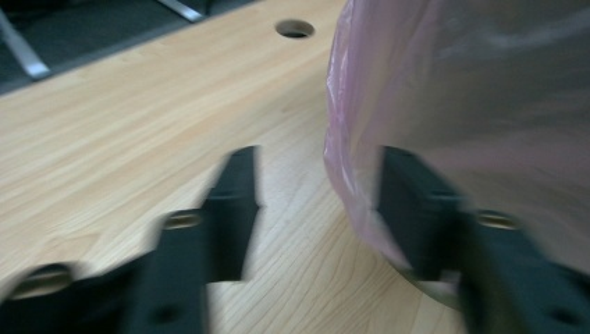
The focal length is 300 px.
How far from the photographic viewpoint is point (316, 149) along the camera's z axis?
0.253m

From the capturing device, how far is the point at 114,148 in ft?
0.782

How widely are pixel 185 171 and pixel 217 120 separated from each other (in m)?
0.060

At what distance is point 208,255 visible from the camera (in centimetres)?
6.4

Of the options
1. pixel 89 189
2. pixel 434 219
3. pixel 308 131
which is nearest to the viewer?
pixel 434 219

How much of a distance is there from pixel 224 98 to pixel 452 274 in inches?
9.92

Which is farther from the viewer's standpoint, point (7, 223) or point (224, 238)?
point (7, 223)

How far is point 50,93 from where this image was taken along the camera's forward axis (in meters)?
0.271

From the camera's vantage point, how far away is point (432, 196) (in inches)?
3.00

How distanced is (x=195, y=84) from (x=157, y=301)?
0.276m

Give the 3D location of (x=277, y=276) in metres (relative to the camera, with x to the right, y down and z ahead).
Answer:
(-0.011, 0.067, 0.185)

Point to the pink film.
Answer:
[418,105]

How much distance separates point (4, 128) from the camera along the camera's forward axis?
9.53 inches

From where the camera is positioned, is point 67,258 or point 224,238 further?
point 67,258

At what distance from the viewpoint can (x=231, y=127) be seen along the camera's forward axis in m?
0.262

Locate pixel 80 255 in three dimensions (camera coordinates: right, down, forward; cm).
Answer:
(-13.2, 5.4, 18.4)

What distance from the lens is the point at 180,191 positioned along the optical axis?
21.8 cm

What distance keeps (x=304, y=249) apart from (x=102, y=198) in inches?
5.70
